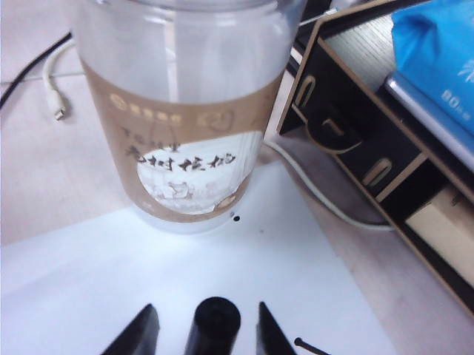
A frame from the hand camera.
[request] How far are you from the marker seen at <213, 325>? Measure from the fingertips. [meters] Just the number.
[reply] 0.011
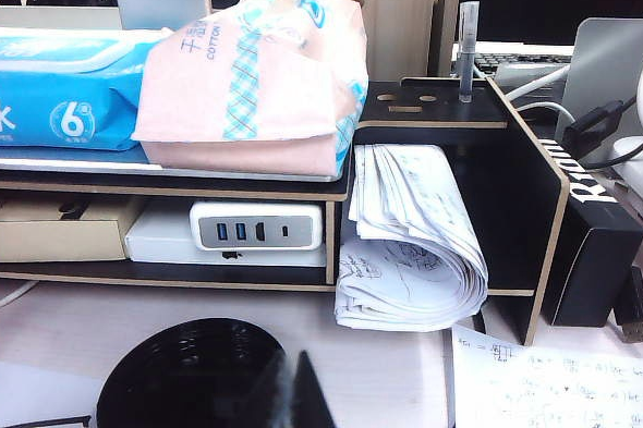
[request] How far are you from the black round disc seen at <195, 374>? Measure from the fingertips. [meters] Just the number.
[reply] 0.236
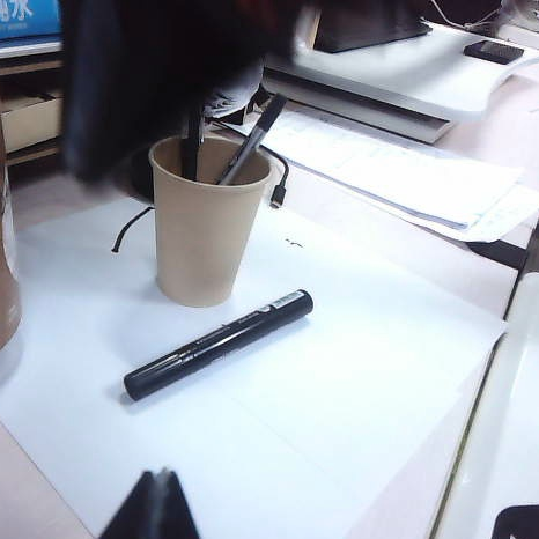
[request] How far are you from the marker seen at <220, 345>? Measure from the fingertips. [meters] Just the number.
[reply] 0.208
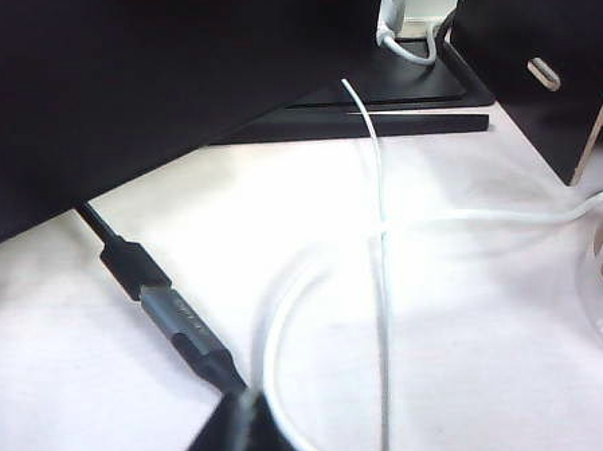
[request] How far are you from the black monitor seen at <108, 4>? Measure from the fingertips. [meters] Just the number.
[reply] 0.163
